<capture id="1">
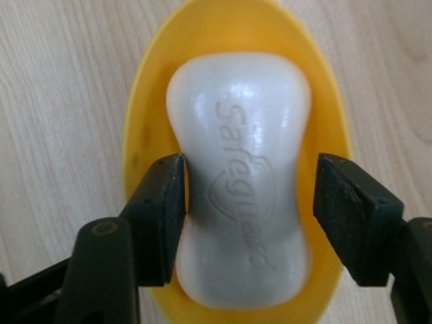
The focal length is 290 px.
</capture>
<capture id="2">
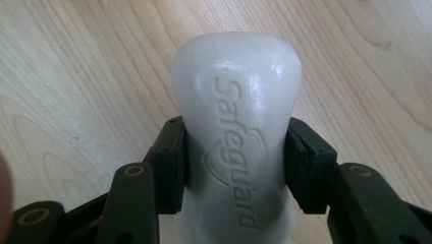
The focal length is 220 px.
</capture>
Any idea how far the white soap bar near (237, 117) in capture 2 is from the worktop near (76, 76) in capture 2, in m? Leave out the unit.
0.119
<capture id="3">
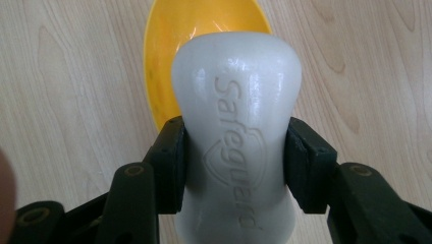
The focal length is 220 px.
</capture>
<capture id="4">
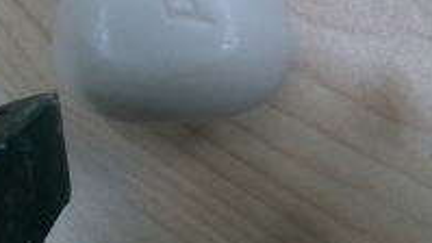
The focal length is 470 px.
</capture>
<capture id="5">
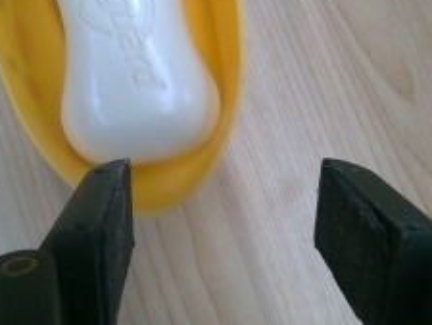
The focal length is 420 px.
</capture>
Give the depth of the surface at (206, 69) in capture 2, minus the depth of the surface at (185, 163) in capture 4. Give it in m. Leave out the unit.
-0.055
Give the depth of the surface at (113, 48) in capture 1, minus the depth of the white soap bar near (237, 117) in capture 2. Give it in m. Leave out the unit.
0.076
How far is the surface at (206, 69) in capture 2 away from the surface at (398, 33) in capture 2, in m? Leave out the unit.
0.140
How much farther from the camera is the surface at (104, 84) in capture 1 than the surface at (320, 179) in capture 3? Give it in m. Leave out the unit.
0.081
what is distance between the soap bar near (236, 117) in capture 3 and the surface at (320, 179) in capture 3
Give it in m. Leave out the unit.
0.033
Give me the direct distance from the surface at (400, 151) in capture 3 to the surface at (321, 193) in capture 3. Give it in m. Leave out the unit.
0.161
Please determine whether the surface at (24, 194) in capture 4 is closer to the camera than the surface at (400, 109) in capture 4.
Yes
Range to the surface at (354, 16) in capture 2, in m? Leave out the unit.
0.136
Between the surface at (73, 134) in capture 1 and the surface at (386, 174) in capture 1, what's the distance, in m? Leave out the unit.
0.163
